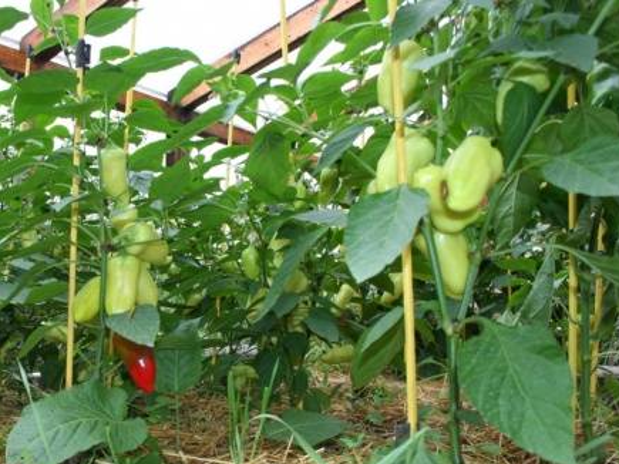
How much length does the ripening pepper at pixel <471, 174> have (centimeters)? Format: JSON

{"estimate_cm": 8}

how wide the ripening pepper at pixel <471, 174> is (centimeters)? Format: JSON

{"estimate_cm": 5}

Quick one: depth of the ripening pepper at pixel <471, 174> (centimeters)? Format: JSON

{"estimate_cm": 111}

